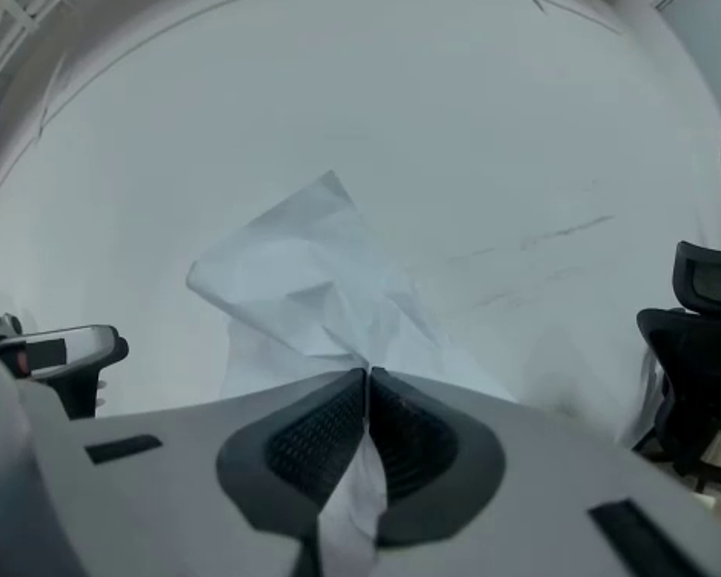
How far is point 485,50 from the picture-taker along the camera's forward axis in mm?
414

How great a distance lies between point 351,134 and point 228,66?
0.443m

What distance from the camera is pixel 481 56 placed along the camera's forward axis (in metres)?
0.417

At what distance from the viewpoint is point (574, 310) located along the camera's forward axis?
0.470 metres

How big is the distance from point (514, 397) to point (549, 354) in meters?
0.138

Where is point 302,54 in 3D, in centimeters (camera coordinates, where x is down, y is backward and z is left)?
(-60.5, -42.0, 16.6)

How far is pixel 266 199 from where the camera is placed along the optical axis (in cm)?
45.0

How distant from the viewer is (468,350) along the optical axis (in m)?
0.474

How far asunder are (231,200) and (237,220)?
5.0 cm

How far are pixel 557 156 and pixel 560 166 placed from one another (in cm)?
3.2

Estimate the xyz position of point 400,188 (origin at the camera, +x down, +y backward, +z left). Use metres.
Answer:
(-0.208, -0.449, -0.083)

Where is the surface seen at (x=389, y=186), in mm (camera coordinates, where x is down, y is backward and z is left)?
(-210, -449, -60)

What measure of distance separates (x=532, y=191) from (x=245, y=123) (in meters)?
0.721

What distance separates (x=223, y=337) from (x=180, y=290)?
0.151 metres

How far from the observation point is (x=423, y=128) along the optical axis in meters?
0.439

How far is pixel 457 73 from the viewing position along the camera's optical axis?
1.393 feet

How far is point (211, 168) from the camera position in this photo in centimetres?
44.4

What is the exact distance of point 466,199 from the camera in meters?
0.451
